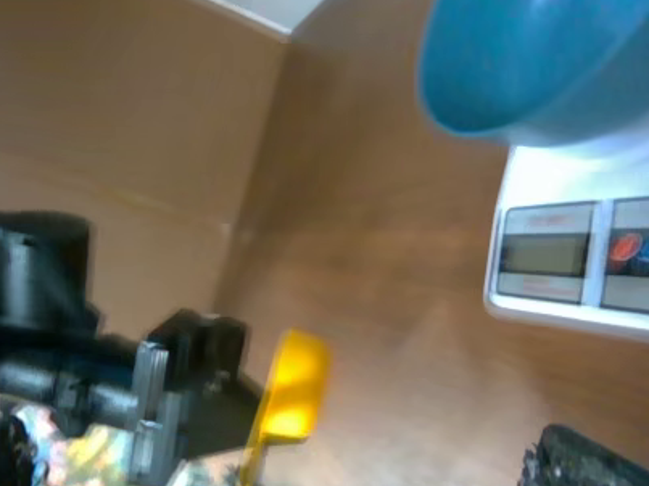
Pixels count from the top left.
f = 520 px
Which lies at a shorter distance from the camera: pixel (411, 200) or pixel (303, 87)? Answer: pixel (411, 200)
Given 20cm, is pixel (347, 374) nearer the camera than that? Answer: no
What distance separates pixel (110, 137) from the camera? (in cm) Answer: about 92.0cm
